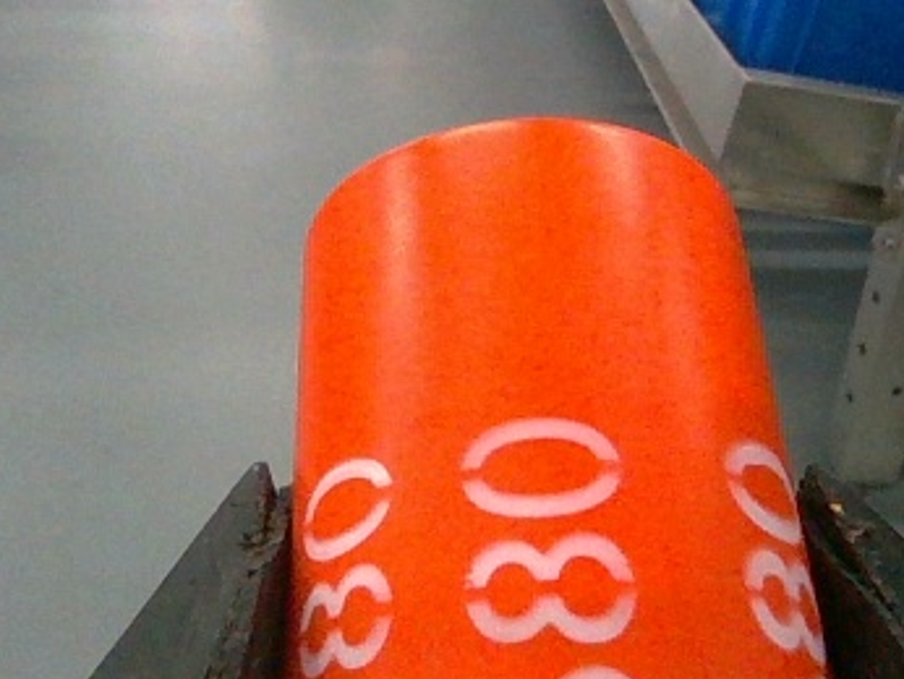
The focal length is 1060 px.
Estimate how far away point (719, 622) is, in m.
0.072
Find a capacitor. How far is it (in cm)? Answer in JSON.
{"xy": [534, 408], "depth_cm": 7.8}
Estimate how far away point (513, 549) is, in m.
0.073
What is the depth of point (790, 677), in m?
0.072
